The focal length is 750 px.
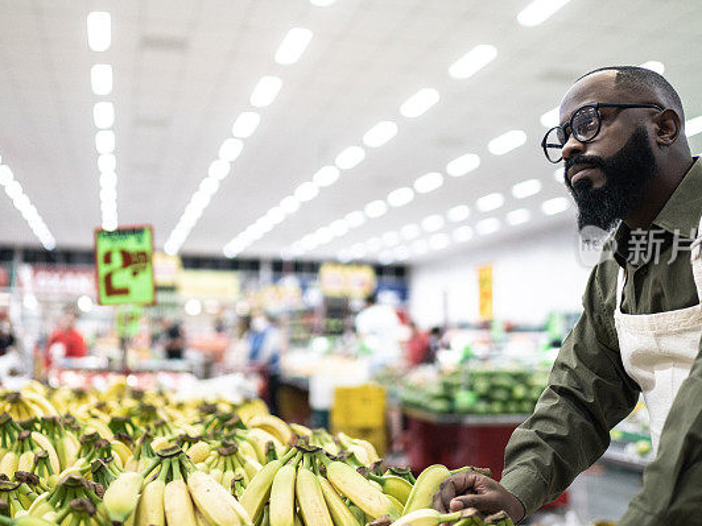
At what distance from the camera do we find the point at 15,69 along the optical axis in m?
8.78

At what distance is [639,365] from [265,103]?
883cm

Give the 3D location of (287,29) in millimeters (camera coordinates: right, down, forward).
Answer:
(-655, -2387, 7630)

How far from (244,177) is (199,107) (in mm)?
4290

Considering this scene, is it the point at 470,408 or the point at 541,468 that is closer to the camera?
the point at 541,468

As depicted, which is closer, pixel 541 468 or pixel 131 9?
pixel 541 468

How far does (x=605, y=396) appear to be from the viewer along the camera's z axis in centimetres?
188

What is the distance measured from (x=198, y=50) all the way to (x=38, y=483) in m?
7.20

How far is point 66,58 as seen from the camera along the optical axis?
333 inches

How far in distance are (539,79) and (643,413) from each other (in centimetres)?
428

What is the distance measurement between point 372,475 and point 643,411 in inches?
214

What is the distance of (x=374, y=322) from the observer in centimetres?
1136

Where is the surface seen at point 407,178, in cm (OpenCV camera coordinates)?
(110, -166, 1473)

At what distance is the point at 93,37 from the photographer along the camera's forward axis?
786 centimetres

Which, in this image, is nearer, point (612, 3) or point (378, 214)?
point (612, 3)

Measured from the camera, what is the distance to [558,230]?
20828 millimetres

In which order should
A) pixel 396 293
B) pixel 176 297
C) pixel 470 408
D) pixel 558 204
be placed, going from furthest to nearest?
pixel 396 293
pixel 176 297
pixel 558 204
pixel 470 408

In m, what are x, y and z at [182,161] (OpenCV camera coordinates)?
(-3.02, -1.83, 13.45)

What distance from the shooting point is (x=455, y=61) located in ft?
27.8

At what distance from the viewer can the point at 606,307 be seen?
6.26ft

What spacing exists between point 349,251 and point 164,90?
1673cm

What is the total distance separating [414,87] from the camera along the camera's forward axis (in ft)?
30.8

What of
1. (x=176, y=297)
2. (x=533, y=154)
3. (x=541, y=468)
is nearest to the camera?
(x=541, y=468)
